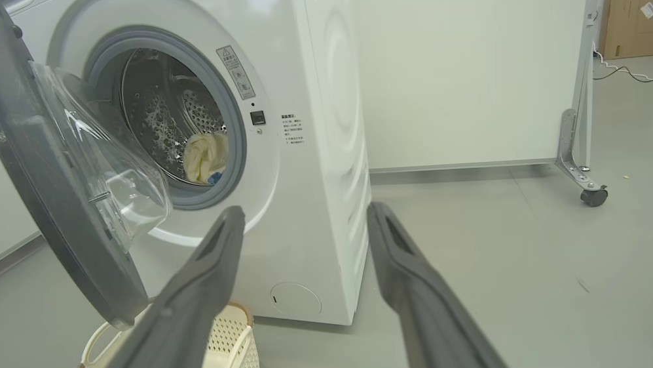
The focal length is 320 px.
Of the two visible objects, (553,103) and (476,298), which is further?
(553,103)

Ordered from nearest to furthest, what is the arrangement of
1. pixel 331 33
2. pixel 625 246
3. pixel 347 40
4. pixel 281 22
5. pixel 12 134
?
1. pixel 12 134
2. pixel 281 22
3. pixel 331 33
4. pixel 347 40
5. pixel 625 246

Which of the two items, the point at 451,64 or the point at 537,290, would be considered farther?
the point at 451,64

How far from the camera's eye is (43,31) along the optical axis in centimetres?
47.3

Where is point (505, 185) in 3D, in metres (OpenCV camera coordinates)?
(0.582, 0.004, 1.086)

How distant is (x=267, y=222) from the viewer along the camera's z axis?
564 mm

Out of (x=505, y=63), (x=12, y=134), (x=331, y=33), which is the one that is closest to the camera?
(x=12, y=134)

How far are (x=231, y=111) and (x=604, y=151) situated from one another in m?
1.335

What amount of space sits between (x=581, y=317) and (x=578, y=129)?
2.108 feet

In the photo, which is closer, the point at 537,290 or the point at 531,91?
the point at 537,290

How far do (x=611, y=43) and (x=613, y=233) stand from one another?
2.364 meters

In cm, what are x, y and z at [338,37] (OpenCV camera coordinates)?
(2.1, -26.4, 57.6)

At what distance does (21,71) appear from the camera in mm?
251

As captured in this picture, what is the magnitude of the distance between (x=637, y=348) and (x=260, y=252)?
66.3 centimetres

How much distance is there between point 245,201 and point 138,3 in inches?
13.62

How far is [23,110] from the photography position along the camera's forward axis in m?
0.242

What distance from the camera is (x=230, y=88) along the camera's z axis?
18.73 inches

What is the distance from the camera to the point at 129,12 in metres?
0.446

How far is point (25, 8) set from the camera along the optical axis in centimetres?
45.7

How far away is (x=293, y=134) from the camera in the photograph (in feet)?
1.542

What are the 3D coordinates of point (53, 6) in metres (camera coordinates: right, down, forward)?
(-0.424, -0.276, 0.450)

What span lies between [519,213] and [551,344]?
43.0cm

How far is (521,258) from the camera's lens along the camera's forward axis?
0.785 metres
